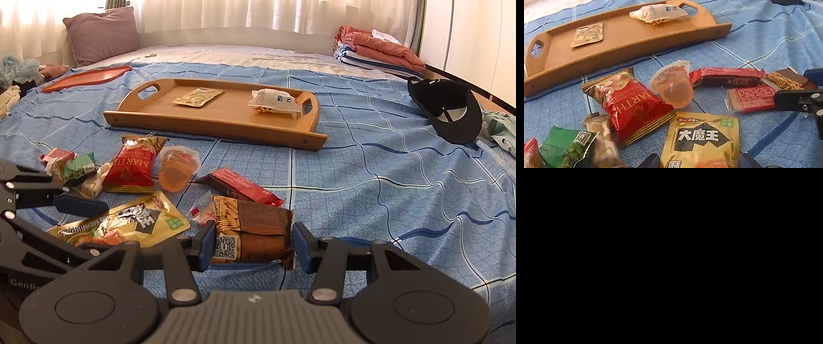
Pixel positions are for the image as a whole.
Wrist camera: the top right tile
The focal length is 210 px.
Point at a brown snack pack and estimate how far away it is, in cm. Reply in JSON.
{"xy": [788, 79], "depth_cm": 18.7}
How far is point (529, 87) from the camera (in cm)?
22.5
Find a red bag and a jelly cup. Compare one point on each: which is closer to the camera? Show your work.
Red bag: pixel (634, 107), depth ≈ 18.0 cm
Jelly cup: pixel (674, 87), depth ≈ 21.0 cm
Compare the depths: 18.0 < 21.0
Answer: red bag
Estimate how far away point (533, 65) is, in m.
0.26
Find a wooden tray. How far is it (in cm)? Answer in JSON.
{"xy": [674, 37], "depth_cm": 31.8}
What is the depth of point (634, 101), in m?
0.18
